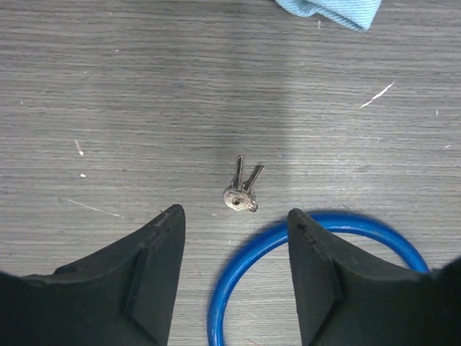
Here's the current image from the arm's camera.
the cloth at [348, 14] left/right of gripper = right
fingertips to the cloth along approach axis (inches) = 2.9
